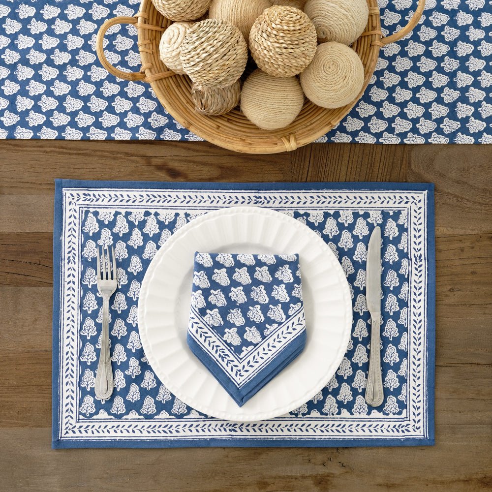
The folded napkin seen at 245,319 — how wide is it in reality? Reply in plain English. Approximately 143 mm.
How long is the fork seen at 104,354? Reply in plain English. Around 195 mm, longest side.
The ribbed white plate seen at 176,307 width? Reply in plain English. I'd estimate 267 mm.
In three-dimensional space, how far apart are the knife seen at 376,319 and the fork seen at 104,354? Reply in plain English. I get 352 mm.
